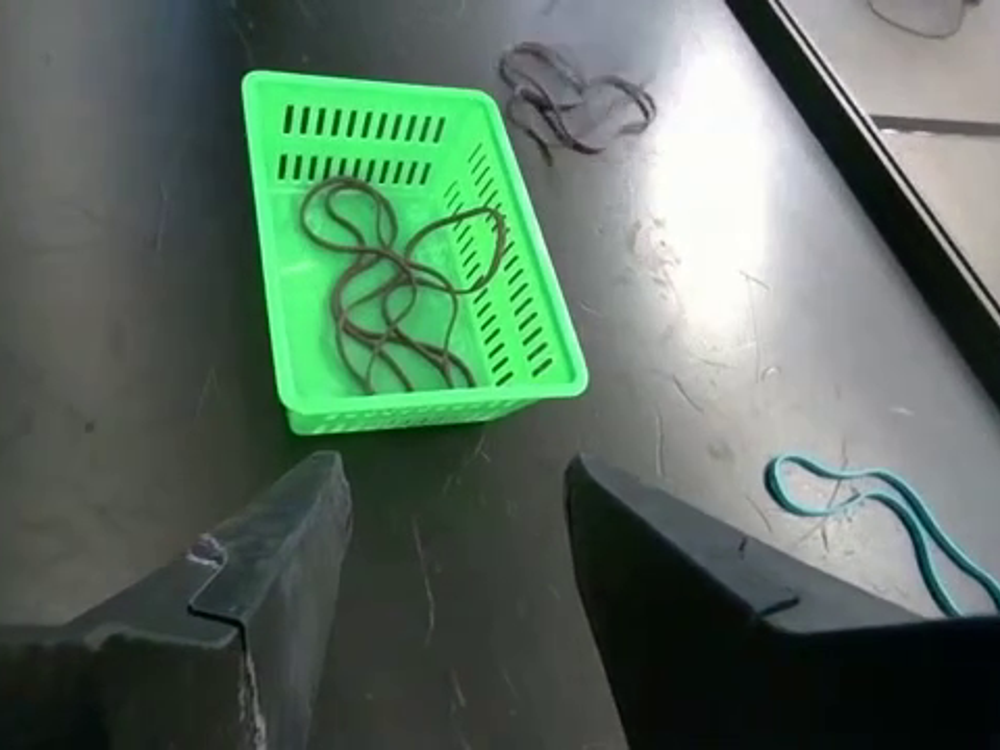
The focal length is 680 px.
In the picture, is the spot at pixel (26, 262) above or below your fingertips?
In the picture, the spot at pixel (26, 262) is above the fingertips.
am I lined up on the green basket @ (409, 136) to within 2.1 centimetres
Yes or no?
No
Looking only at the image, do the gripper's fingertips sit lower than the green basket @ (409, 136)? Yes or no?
Yes.
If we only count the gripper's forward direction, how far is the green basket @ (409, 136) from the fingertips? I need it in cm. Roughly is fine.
About 24 centimetres, forward only.
